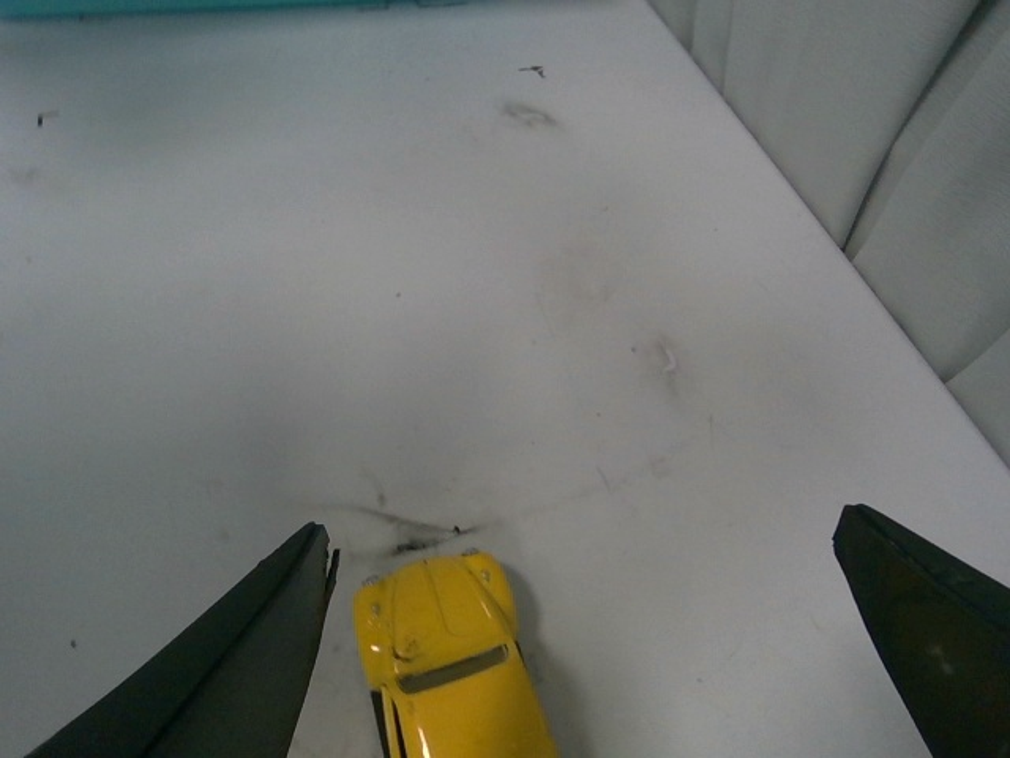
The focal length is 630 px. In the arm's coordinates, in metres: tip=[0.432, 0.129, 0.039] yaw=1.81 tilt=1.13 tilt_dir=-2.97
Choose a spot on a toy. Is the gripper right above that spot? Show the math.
Toy: pixel (445, 648)
Going straight down, the gripper lands at: (488, 642)
Error right in the picture ~ -0.011 m
Error up in the picture ~ -0.002 m
Picture right, in the arm's axes = (cos(yaw), sin(yaw)) = (cos(1.81), sin(1.81)) = (-0.237, 0.972)
Picture up, in the arm's axes = (-sin(yaw), cos(yaw)) = (-0.972, -0.237)
Move = error right * picture right + error up * picture up = -0.011 * (-0.237, 0.972) + (-0.002) * (-0.972, -0.237) = (0.005, -0.010) m
New position = tip + move = (0.432, 0.129) + (0.005, -0.010) = (0.437, 0.119) m
Distance to move = sqrt(0.005**2 + (-0.010)**2) = 0.011 m
Lined up (within 0.02 m)? 0.011 < 0.02, so yes
